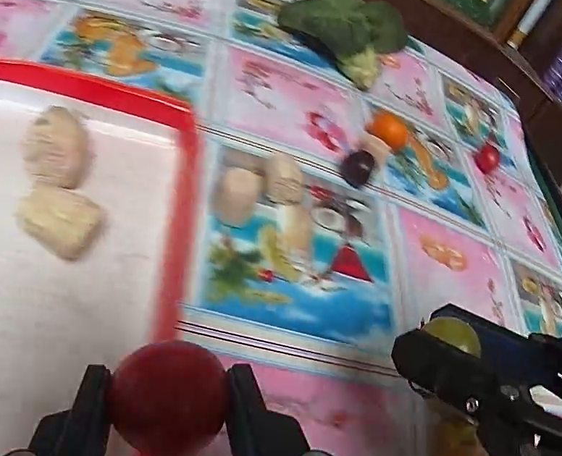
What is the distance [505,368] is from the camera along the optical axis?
14.3 cm

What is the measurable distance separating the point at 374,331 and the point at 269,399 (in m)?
0.08

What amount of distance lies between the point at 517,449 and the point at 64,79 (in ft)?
0.91

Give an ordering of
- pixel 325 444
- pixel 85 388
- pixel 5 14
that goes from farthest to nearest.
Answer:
pixel 5 14 > pixel 325 444 > pixel 85 388

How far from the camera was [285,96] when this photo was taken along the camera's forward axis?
0.36 m

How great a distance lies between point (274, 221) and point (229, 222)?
1.28 inches

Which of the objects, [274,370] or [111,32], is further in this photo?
[111,32]

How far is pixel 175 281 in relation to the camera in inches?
7.05

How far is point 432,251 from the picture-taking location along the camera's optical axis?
32.4 centimetres

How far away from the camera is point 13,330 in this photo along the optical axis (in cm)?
15.7

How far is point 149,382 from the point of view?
95 millimetres

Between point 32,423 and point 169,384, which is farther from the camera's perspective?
point 32,423

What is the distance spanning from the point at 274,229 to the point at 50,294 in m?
0.13

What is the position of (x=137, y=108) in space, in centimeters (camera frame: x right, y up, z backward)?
(-8.2, 7.2, -24.9)

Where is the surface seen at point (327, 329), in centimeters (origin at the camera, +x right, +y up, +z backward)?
(2.7, -5.4, -23.7)

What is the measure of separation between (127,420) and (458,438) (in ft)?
0.72

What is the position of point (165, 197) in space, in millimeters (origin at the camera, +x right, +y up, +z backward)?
(-63, 17, -237)

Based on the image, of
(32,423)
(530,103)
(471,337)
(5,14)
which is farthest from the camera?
(530,103)

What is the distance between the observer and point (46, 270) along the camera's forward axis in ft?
0.59

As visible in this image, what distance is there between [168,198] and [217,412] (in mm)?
158

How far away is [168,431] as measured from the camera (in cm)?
9.2

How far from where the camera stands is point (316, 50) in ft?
1.50

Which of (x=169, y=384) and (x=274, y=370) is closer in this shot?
(x=169, y=384)
